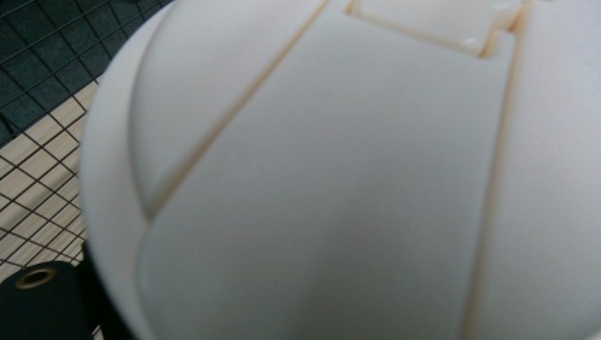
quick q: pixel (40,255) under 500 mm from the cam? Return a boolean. True
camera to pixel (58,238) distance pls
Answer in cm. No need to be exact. 22 cm
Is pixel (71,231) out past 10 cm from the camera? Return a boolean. True
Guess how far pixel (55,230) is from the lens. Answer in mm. 221 mm
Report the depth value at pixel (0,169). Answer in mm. 244 mm
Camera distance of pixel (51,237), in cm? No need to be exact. 22 cm
